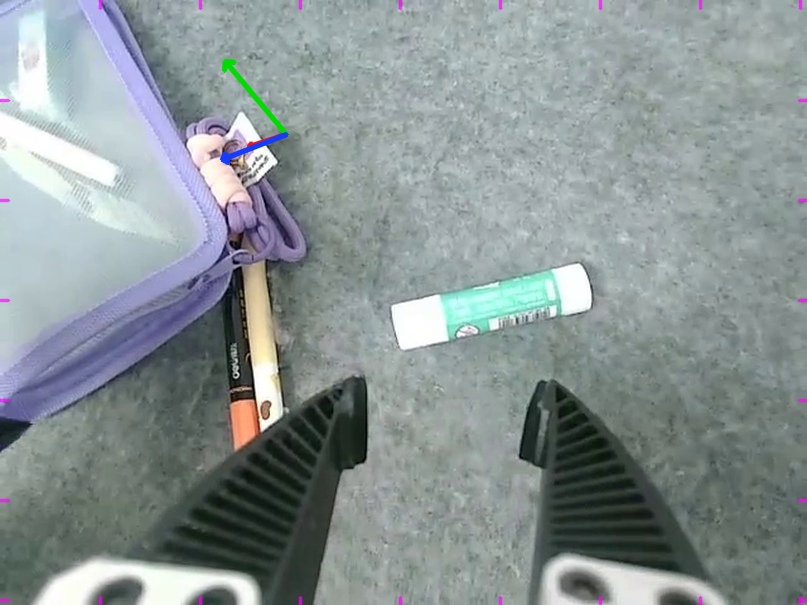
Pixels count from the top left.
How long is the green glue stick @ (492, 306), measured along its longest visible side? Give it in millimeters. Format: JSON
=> {"result_mm": 84}
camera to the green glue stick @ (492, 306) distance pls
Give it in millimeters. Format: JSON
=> {"result_mm": 235}
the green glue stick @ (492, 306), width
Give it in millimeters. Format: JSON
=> {"result_mm": 20}
